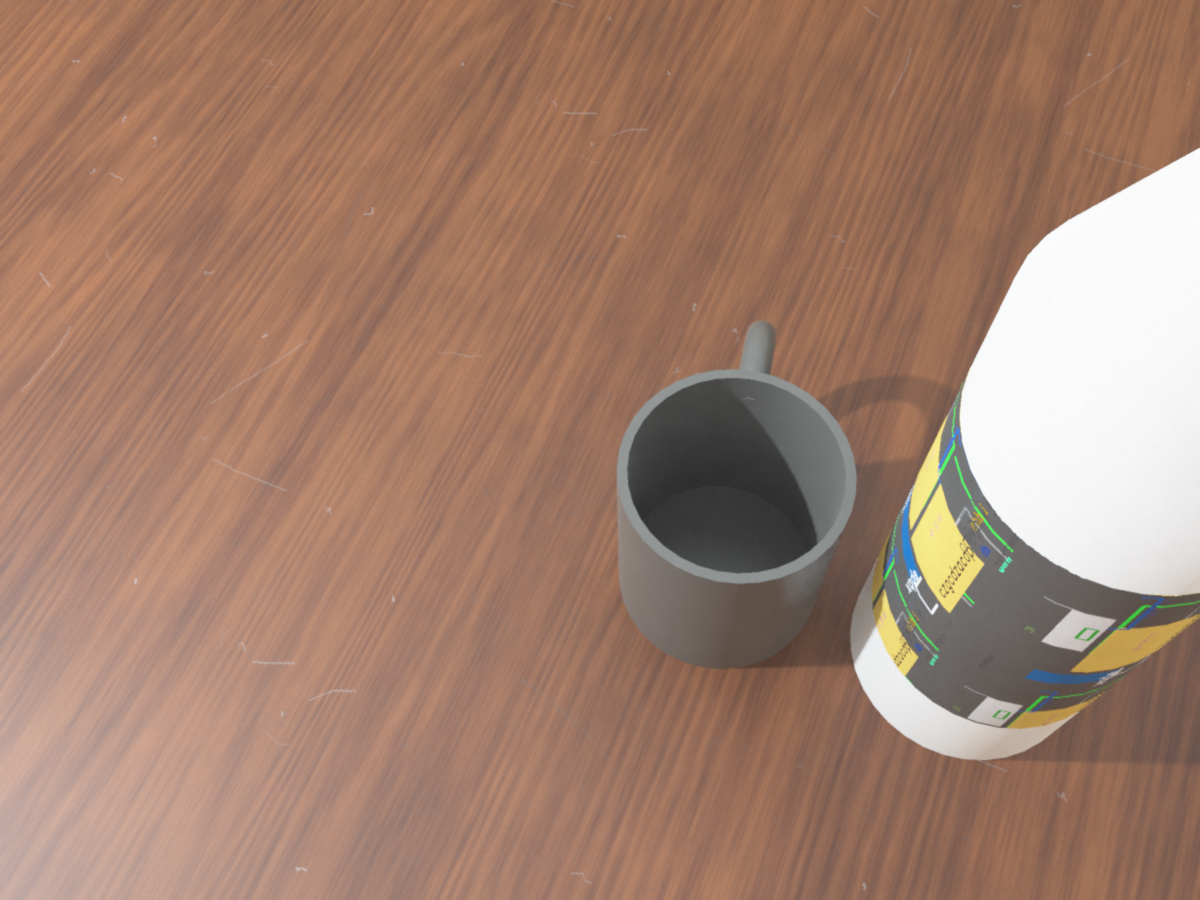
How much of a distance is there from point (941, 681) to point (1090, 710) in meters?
0.085

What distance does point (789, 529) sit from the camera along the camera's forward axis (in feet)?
1.363

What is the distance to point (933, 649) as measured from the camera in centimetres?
32.5

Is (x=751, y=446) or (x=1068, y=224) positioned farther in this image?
(x=751, y=446)

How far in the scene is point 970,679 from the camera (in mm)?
322

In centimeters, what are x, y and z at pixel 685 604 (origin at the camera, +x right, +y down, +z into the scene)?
(2.5, 4.6, 35.1)

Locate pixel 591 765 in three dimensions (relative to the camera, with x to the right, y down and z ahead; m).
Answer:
(-0.003, 0.102, 0.383)

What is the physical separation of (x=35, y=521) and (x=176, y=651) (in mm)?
77

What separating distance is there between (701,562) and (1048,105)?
0.864ft

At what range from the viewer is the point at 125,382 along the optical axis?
1.489 ft

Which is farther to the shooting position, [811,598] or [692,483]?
[692,483]

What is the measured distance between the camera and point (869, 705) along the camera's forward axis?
0.390 meters

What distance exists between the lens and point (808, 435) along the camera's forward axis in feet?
1.197

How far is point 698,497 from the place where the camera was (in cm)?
42.2

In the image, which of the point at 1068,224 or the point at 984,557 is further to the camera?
the point at 984,557

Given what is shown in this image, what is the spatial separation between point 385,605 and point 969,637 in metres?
0.200

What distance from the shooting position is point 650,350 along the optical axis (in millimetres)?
455
